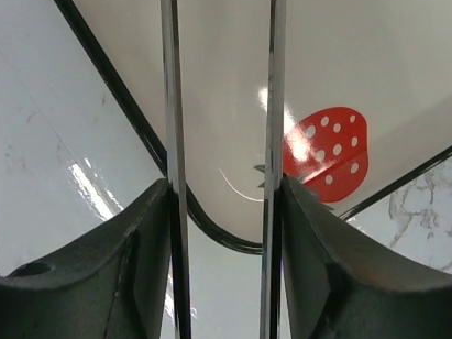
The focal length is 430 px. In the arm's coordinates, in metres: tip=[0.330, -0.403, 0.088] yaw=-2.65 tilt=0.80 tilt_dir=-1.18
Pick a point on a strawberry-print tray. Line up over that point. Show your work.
Strawberry-print tray: at (432, 1)
Going straight down, the gripper lands at: (212, 161)
Gap right in the image ≈ 0.114 m
Gap up in the image ≈ 0.081 m
Image right, in the arm's axes = (cos(yaw), sin(yaw)) = (cos(-2.65), sin(-2.65)) = (-0.882, -0.472)
Image up, in the arm's axes = (-sin(yaw), cos(yaw)) = (0.472, -0.882)
Move = gap right · image right + gap up · image up = 0.114 · (-0.882, -0.472) + 0.081 · (0.472, -0.882) = (-0.062, -0.125) m
Target = tip + move = (0.330, -0.403) + (-0.062, -0.125) = (0.268, -0.528) m
Distance to move = √((-0.062)² + (-0.125)²) = 0.140 m
Lined up before the move (within 0.02 m)? 0.140 ≥ 0.02, so no
